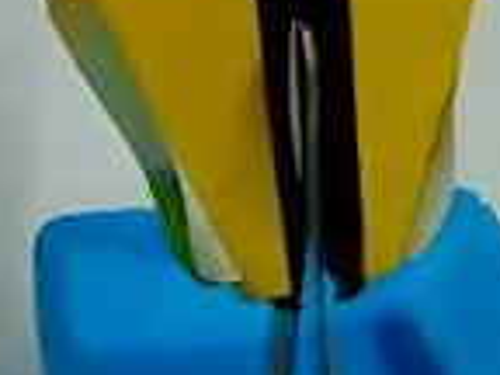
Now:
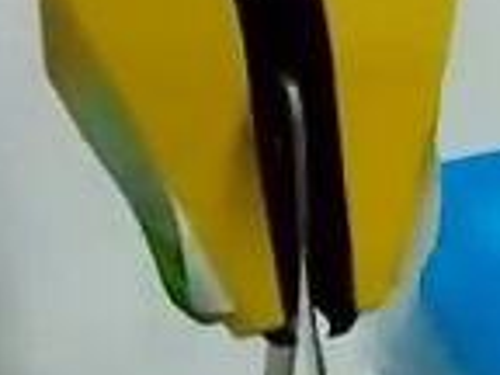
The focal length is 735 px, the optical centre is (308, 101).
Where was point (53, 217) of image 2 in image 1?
out of view
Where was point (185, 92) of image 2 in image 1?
moved
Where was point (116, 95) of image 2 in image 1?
moved
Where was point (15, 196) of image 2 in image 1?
out of view
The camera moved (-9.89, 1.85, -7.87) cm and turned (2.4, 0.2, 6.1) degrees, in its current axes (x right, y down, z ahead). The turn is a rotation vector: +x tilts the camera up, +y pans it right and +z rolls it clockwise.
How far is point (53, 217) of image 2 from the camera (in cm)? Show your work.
In image 1: out of view, so can't triangulate
Estimated depth ≈ 27.3 cm
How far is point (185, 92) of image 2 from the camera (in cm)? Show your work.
In image 1: it moved, so can't triangulate
Estimated depth ≈ 7.7 cm
